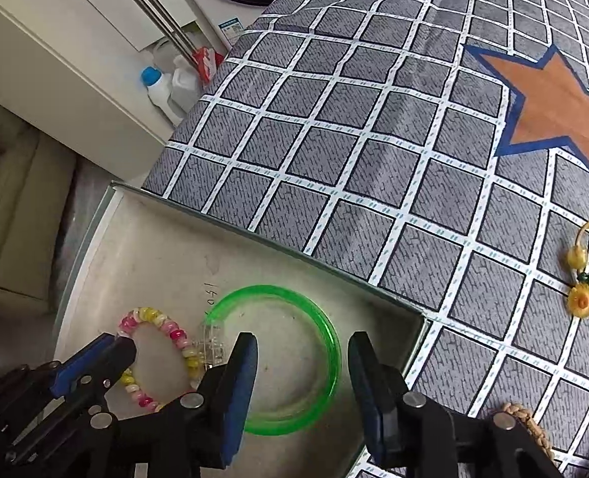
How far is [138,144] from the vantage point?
0.875 m

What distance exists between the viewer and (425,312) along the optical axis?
5.53 inches

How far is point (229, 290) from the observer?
0.557ft

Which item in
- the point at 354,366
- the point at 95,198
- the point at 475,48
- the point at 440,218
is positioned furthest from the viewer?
the point at 95,198

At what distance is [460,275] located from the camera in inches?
5.53

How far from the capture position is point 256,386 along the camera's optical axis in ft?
0.490

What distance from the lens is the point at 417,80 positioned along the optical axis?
0.583ft

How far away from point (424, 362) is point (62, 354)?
250 millimetres

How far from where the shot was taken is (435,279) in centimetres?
14.4

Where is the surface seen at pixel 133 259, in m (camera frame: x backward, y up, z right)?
(-0.201, -0.013, -0.116)

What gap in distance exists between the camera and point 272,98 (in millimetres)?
211

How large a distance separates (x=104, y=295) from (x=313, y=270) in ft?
0.549

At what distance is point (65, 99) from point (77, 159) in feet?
2.004

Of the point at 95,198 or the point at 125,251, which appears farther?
the point at 95,198

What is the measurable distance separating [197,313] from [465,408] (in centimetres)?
15.6

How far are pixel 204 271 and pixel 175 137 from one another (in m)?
0.114

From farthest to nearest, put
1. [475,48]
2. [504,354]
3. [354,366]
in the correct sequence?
[475,48] > [504,354] > [354,366]

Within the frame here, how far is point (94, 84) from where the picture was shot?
2.012 ft

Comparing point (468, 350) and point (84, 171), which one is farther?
point (84, 171)

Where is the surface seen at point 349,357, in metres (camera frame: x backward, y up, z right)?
(-0.107, -0.043, 0.020)

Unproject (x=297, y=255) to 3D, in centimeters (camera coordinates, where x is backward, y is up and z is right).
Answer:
(-13.6, -0.7, 0.1)

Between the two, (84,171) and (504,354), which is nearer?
(504,354)

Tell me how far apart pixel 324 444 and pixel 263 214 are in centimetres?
13.4
